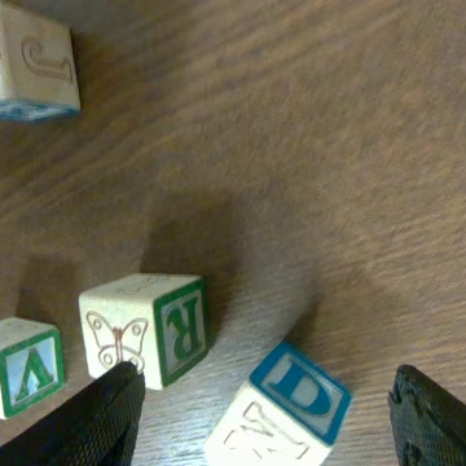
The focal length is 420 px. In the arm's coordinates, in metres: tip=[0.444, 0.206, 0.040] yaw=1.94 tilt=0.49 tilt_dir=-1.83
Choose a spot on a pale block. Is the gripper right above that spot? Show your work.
Pale block: pixel (4, 355)
Going straight down, the gripper lands at: (323, 316)
Gap right in the image ≈ -0.122 m
Gap up in the image ≈ -0.026 m
Image right, in the arm's axes = (cos(yaw), sin(yaw)) = (cos(1.94), sin(1.94)) = (-0.361, 0.933)
Image up, in the arm's axes = (-sin(yaw), cos(yaw)) = (-0.933, -0.361)
Move = gap right * image right + gap up * image up = -0.122 * (-0.361, 0.933) + (-0.026) * (-0.933, -0.361) = (0.068, -0.104) m
Target = tip + move = (0.444, 0.206) + (0.068, -0.104) = (0.512, 0.102) m
Length of the move = sqrt(0.068^2 + (-0.104)^2) = 0.124 m
Lined up (within 0.02 m)? 0.124 >= 0.02, so no
